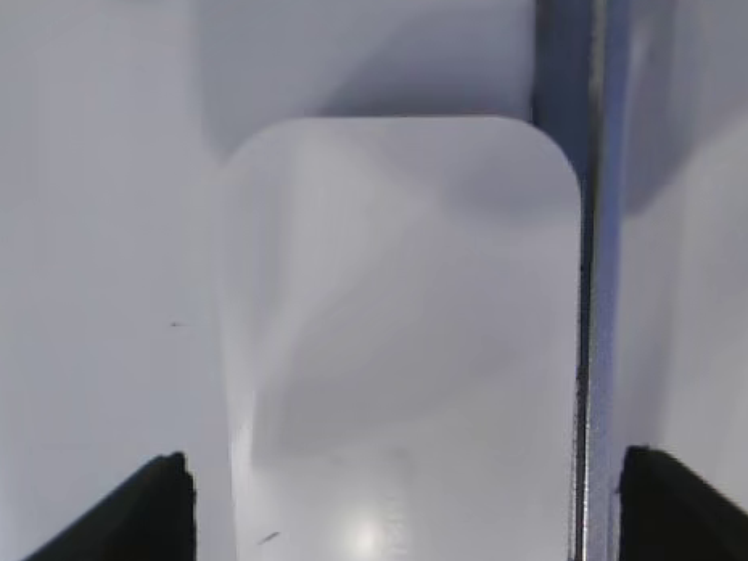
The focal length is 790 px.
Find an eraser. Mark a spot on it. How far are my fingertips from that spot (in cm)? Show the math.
Where the fingertips would meet: pixel (403, 500), depth ≈ 12.1 cm
Eraser: pixel (399, 415), depth ≈ 14.5 cm
Forward = object depth - fingertip depth = 14.5 - 12.1 = 2.4 cm
Right of the fingertips ≈ -0.1 cm
Down from the fingertips ≈ -1.1 cm
Total distance = √(forward² + right² + down²) = √(2.4² + (-0.1)² + (-1.1)²) = 2.6 cm
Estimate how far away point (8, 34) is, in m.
0.156
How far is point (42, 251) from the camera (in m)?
0.168
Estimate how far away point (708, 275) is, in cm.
17.5
